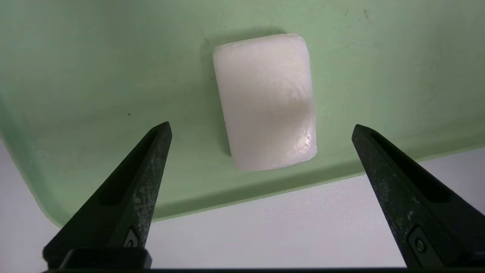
From one end to the other, the pale white soap-like block at (262, 65) is roughly 8.5 cm.
The pale white soap-like block at (262, 65) and the green tray at (107, 69) are 11.2 cm apart.
The pale white soap-like block at (262, 65) is approximately 5.8 cm in width.
From where the picture was taken, the green tray at (107, 69) is about 17.3 cm away.
